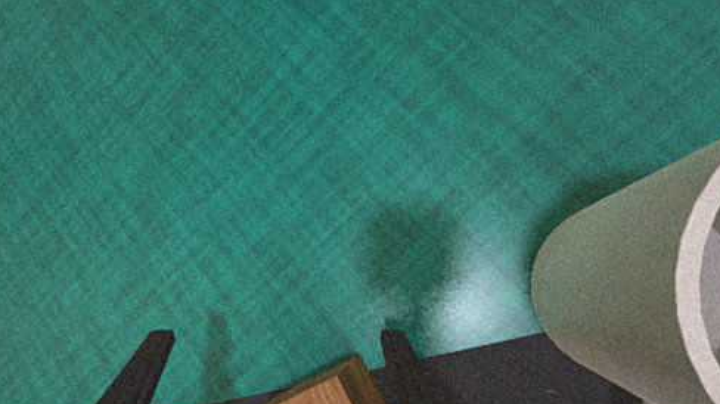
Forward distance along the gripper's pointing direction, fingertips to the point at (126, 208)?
~9.5 centimeters
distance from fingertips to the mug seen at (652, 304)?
~10.7 centimeters
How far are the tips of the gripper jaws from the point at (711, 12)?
~20.0 centimeters
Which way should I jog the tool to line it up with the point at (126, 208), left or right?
Left
